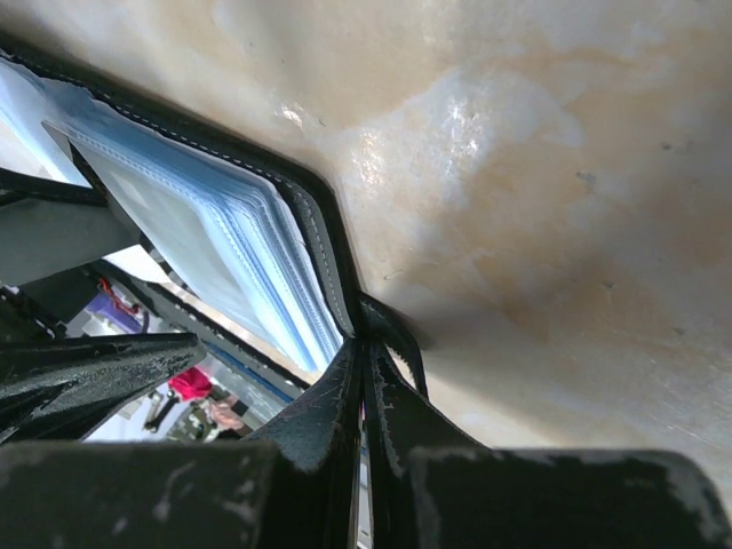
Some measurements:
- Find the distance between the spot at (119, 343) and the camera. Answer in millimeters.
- 132 millimeters
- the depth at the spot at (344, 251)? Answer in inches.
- 4 inches
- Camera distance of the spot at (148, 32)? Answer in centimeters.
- 9 centimeters
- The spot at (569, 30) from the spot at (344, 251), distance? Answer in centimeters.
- 7 centimeters
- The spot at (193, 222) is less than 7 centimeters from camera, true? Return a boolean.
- False
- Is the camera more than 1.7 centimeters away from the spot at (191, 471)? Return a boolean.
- True
